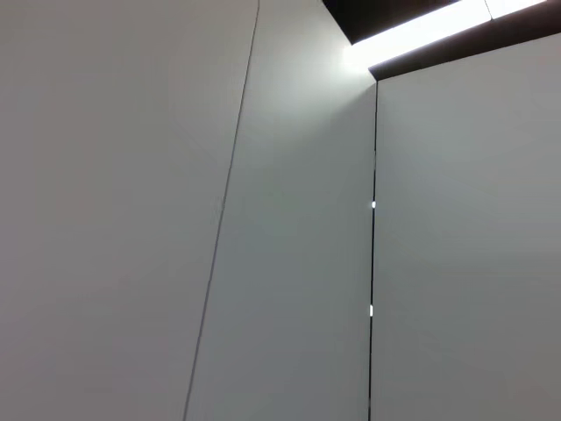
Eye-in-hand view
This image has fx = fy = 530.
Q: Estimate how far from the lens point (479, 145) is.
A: Roughly 95.6 cm from the viewpoint.
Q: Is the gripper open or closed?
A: No gripper is visible
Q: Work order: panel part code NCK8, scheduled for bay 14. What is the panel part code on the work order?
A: The panel part code is NCK8.
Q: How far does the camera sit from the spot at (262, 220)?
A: The camera is 67.1 cm from the spot at (262, 220).
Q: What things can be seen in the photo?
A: Pale flat panels, thin seams, a bright light strip, a dark area above
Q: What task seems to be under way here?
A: No clear task is visible
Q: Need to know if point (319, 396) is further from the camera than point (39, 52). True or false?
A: True
